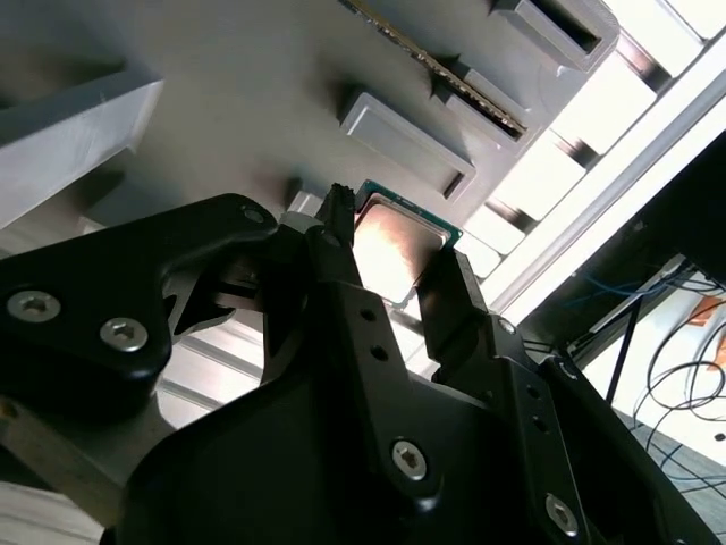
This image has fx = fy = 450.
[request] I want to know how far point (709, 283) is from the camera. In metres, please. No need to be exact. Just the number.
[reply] 1.06
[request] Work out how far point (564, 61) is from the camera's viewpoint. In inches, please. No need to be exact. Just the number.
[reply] 6
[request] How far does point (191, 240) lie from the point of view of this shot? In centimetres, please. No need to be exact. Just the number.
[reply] 9
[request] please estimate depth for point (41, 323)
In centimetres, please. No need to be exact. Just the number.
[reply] 6
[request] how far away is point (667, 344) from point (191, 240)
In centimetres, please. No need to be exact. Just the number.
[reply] 143
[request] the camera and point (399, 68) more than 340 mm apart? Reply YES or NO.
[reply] NO.
